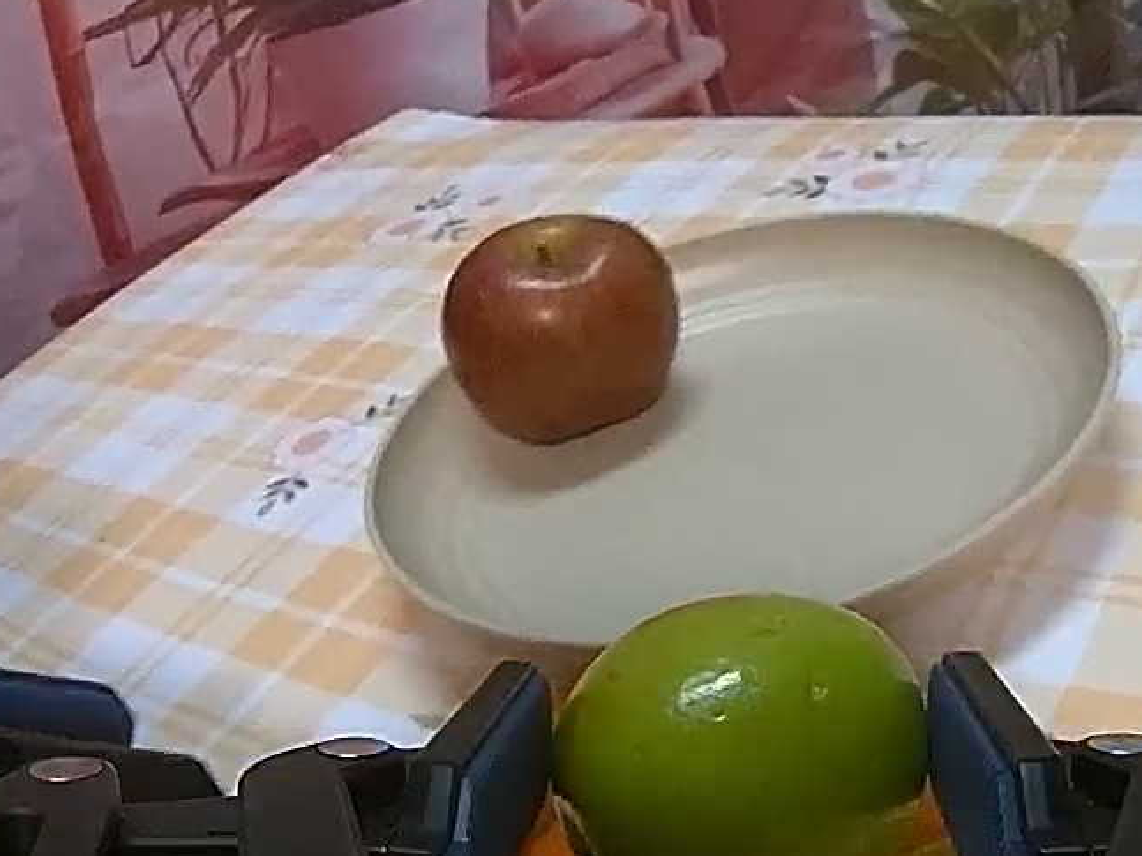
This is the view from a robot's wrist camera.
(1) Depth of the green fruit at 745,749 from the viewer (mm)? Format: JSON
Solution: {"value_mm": 125}
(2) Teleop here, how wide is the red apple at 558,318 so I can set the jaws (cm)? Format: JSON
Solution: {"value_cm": 6.6}
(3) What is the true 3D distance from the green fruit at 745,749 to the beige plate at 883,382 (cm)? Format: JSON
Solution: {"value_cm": 24.2}
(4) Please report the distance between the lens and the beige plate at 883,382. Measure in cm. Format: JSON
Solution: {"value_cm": 36.2}
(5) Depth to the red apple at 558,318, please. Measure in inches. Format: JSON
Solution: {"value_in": 13.7}
